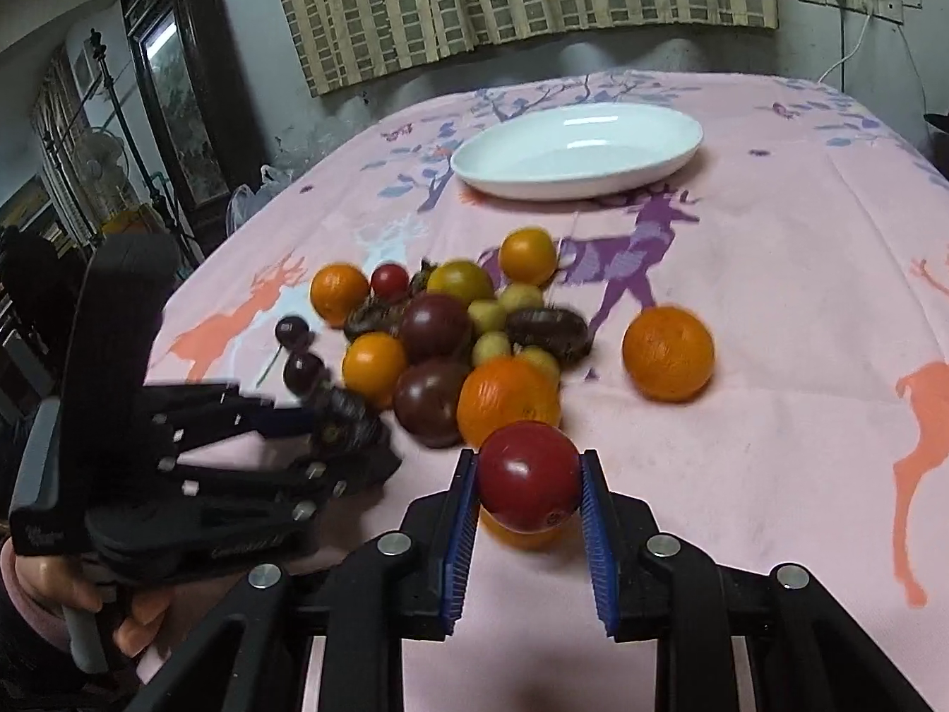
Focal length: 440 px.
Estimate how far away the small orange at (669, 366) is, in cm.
19.9
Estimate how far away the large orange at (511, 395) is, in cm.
17.9
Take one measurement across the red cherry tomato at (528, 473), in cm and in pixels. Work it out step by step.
Actual size ≈ 3.1 cm
Opposite edges: (528, 421), (528, 532)
Apparent size = 532 - 421 = 111 px
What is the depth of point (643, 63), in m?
0.97
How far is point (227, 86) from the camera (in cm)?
111.8
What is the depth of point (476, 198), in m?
0.39
